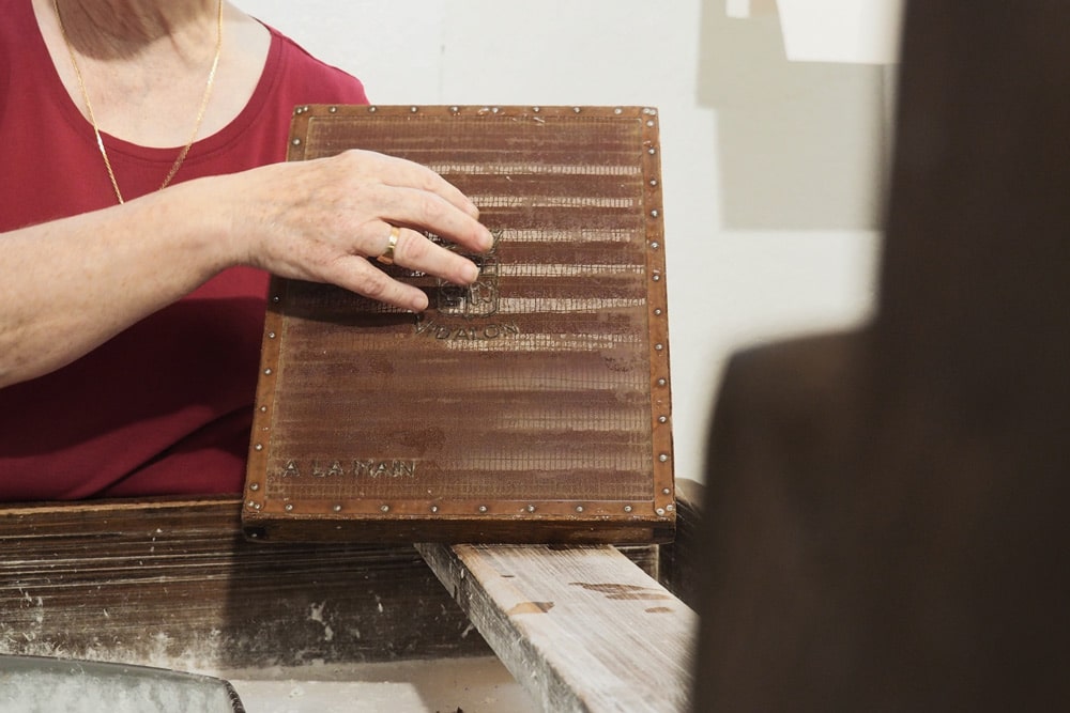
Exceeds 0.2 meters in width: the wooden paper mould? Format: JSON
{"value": true}

